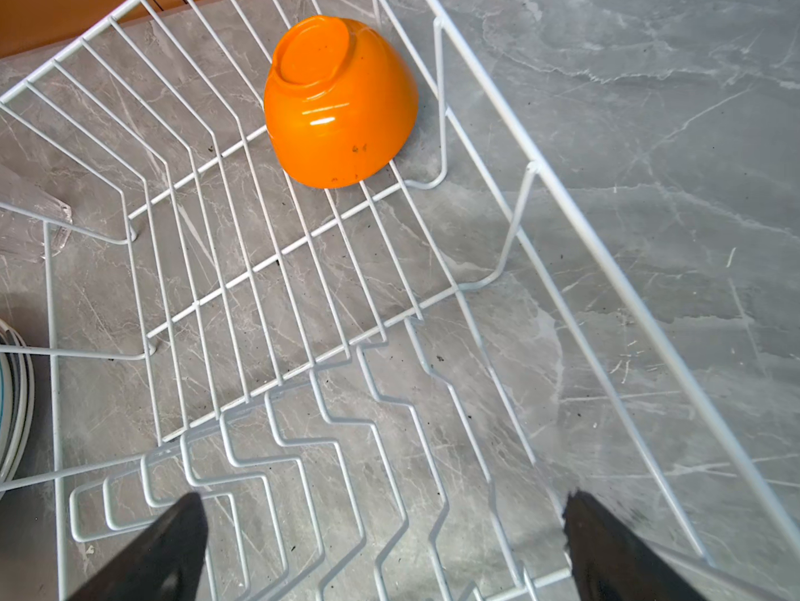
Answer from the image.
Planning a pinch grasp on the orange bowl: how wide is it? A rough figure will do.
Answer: Roughly 4 inches.
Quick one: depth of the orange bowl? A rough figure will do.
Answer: Roughly 9 inches.
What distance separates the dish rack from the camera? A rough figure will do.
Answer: Roughly 14 inches.
